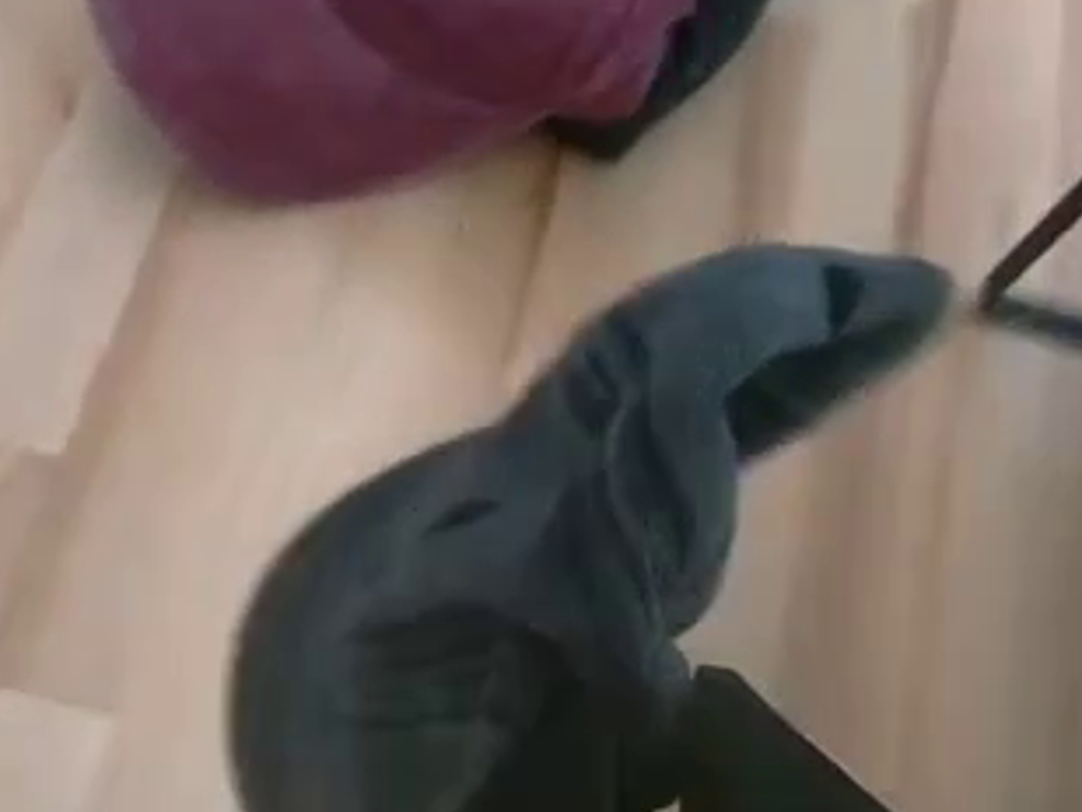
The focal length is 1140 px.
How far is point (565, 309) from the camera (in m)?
0.425
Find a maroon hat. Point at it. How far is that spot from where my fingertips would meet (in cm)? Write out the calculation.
Where the fingertips would meet: pixel (629, 726), depth ≈ 10.9 cm
Maroon hat: pixel (355, 33), depth ≈ 38.3 cm
Forward = object depth - fingertip depth = 38.3 - 10.9 = 27.4 cm
Right of the fingertips ≈ -6.6 cm
Down from the fingertips ≈ -18.8 cm
Straight-line distance = √(forward² + right² + down²) = √(27.4² + (-6.6)² + (-18.8)²) = 33.9 cm
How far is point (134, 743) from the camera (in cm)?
34.9
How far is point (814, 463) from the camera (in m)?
0.416
